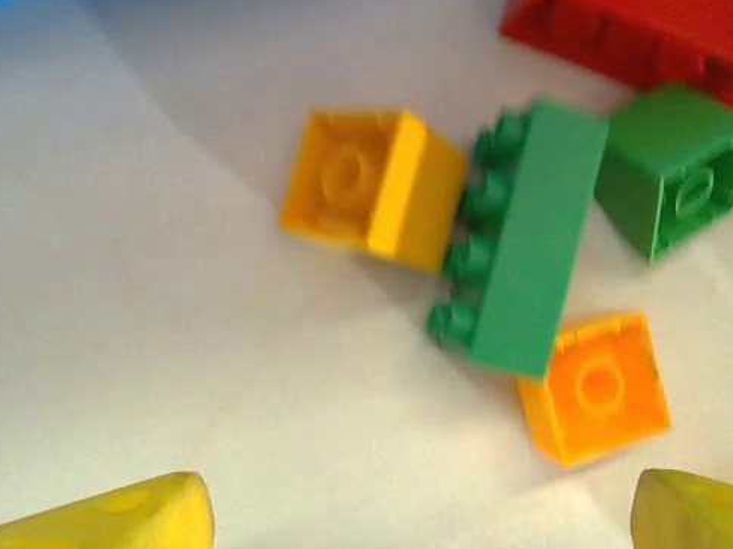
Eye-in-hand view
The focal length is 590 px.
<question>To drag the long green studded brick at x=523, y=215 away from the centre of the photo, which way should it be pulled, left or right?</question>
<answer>right</answer>
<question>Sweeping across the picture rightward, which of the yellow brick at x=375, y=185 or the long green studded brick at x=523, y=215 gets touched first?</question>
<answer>the yellow brick</answer>
